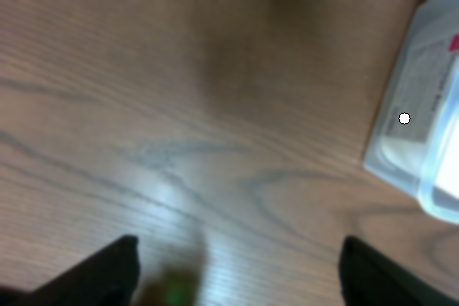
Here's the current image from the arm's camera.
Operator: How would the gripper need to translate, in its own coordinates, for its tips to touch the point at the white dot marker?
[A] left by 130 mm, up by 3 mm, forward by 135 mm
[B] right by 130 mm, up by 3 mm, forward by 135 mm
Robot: [B]
